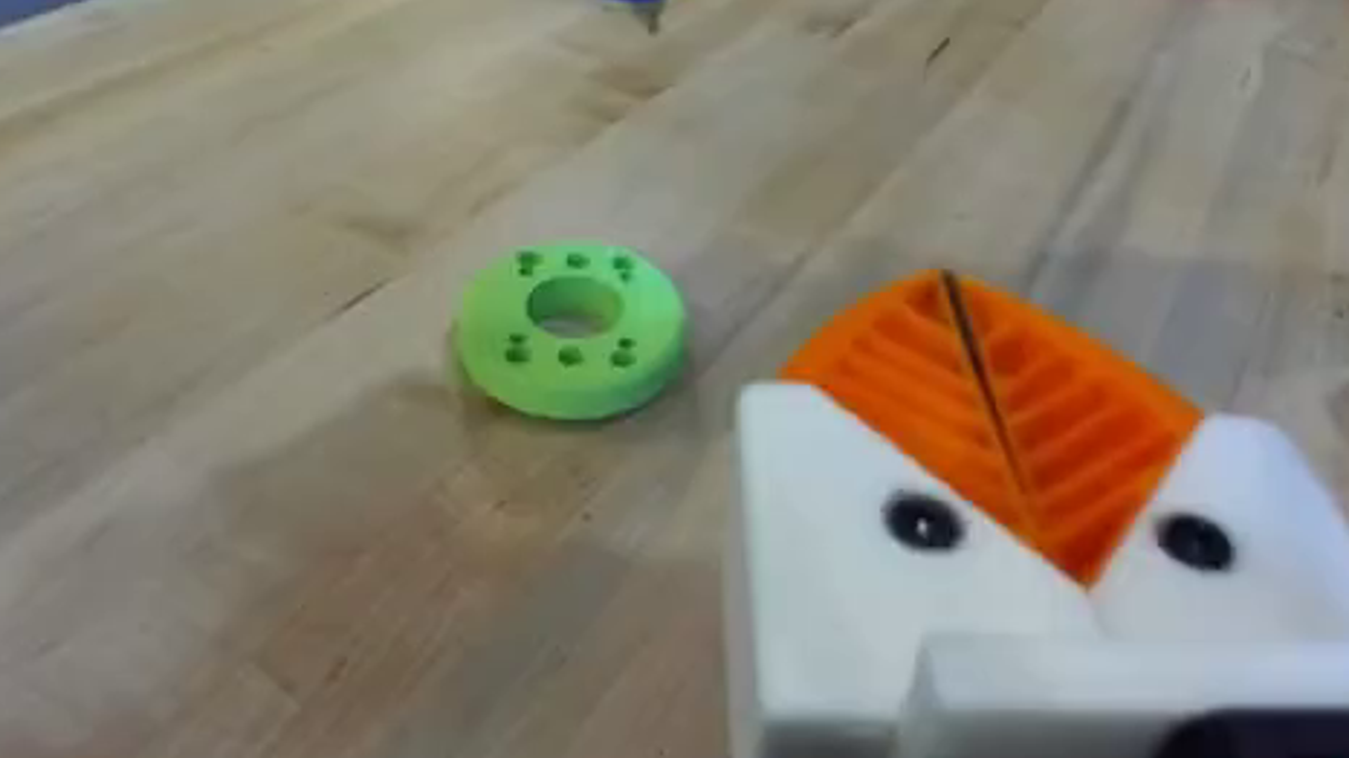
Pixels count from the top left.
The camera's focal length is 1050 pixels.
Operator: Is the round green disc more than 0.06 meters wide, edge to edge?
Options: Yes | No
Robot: Yes
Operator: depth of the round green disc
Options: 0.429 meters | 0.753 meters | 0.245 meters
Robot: 0.429 meters
